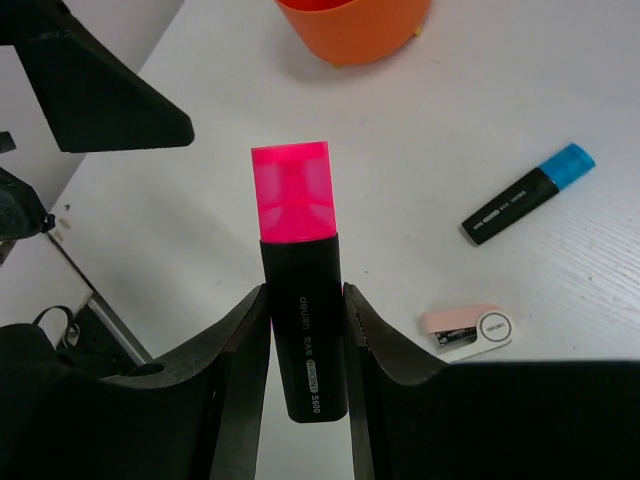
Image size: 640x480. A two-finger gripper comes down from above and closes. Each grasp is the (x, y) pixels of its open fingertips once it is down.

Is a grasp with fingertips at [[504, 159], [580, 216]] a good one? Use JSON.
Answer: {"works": true}

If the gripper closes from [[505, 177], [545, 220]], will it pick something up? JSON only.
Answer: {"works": true}

